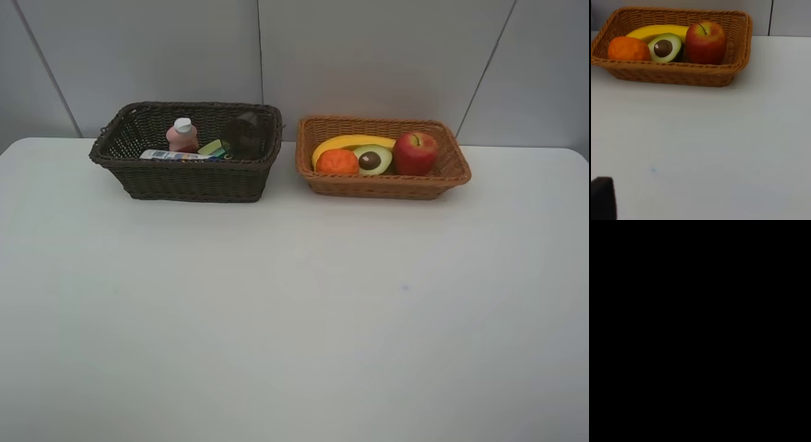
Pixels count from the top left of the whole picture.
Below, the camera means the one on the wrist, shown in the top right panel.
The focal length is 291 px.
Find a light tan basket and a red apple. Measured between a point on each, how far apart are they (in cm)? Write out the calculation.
Light tan basket: pixel (669, 76), depth ≈ 55.2 cm
Red apple: pixel (706, 42), depth ≈ 54.2 cm
Offset across the image ≈ 9.2 cm
Depth offset = 55.2 - 54.2 = 1.0 cm
Distance = √(offset across the image² + depth offset²) = √(9.2² + 1.0²) = 9.3 cm
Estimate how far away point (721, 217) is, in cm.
39.8
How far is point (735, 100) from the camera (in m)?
0.551
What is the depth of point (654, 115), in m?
0.519
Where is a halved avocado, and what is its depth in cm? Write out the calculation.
Location: (664, 47)
Edges: (649, 49), (683, 46)
Size in pixels = √((683 - 649)² + (49 - 46)²) = 34 px
Real size ≈ 6.6 cm
Depth = focal length · real size / size in pixels = 291 · 6.6 / 34 = 56.5 cm
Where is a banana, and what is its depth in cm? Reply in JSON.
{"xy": [658, 31], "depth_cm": 61.0}
